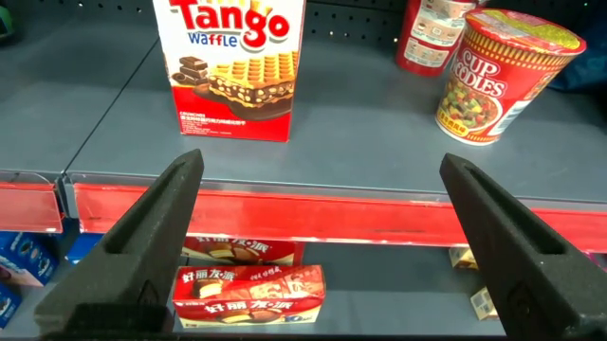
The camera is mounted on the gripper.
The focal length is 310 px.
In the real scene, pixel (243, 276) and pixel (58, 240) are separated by 39 cm, point to point.
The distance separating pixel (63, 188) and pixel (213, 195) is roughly 11 cm.
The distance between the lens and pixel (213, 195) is 25 cm.
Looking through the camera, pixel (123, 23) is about 44 cm away.
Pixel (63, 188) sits 24 cm from the camera.
